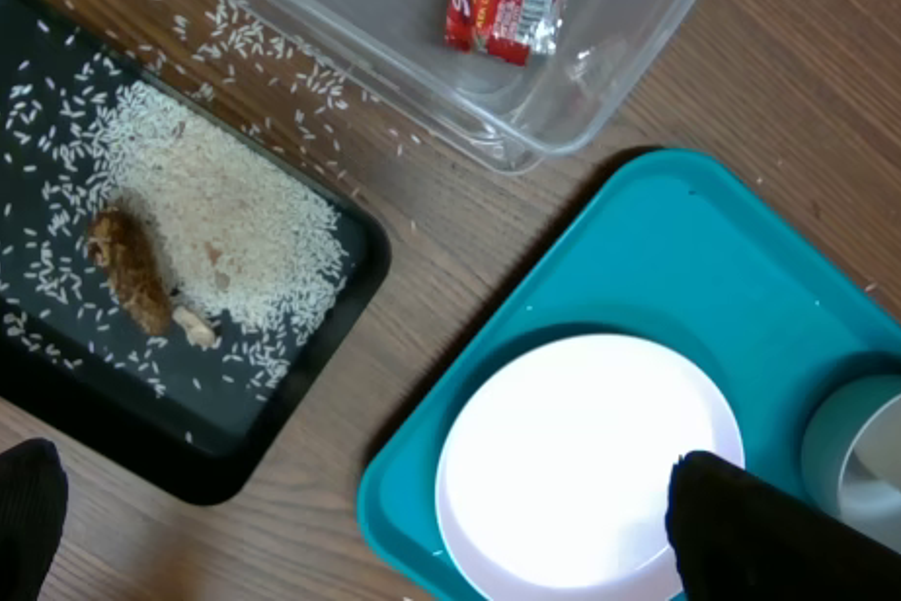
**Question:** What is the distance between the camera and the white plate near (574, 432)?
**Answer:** Roughly 0.387 m.

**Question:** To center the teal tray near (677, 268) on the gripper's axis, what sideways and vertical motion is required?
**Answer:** Right 0.185 m, down 0.104 m.

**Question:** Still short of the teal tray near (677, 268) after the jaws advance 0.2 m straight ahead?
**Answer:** Yep.

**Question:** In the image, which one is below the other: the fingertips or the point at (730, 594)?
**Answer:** The point at (730, 594).

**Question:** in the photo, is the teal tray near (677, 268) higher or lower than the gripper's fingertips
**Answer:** Higher.

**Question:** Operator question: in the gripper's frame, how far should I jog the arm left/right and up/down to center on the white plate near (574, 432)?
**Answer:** Right 0.125 m, down 0.198 m.

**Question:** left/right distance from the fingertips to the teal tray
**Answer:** Right 0.185 m.

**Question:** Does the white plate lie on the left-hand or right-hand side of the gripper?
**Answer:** Right.

